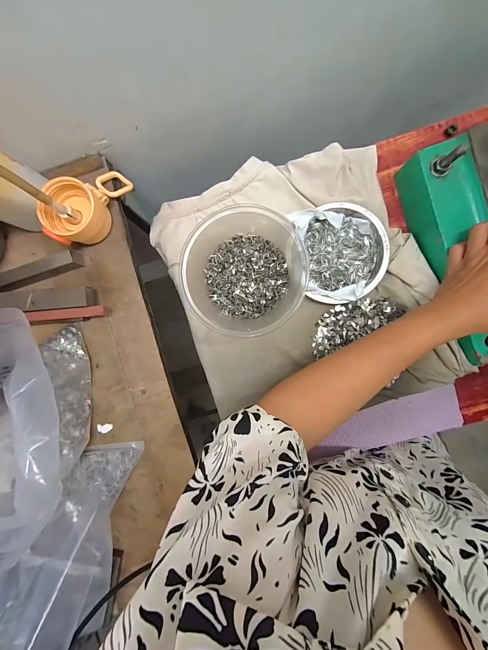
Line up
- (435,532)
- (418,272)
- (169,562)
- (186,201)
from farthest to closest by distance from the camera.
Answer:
(186,201) → (418,272) → (435,532) → (169,562)

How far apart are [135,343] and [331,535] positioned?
28.4 centimetres

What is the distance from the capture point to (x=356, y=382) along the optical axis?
250 mm

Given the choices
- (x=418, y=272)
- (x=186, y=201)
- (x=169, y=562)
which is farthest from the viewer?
(x=186, y=201)

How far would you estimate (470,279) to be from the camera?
0.24m

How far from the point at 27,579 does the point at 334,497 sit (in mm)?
313

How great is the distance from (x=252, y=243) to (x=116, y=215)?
0.18 metres

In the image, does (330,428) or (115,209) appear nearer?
(330,428)

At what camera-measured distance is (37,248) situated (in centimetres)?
34.6

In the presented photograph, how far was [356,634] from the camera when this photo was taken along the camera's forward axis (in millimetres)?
125

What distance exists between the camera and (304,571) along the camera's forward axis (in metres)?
0.15

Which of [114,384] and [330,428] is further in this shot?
[114,384]

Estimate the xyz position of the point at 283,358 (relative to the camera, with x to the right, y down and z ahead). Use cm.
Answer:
(5.3, 4.4, 34.9)

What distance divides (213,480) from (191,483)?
1.8 centimetres

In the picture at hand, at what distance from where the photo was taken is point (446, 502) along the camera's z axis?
0.24 meters

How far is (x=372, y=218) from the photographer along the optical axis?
321 millimetres

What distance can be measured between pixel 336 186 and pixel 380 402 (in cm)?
29.3

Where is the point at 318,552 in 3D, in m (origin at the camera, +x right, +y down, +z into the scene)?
(0.046, 0.141, 0.162)

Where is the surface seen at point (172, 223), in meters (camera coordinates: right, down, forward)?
(-0.100, -0.142, 0.365)

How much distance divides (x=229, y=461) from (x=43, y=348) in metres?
0.27

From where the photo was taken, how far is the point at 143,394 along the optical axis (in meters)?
0.34

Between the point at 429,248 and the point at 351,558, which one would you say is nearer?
the point at 351,558

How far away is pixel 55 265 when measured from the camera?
1.076 feet
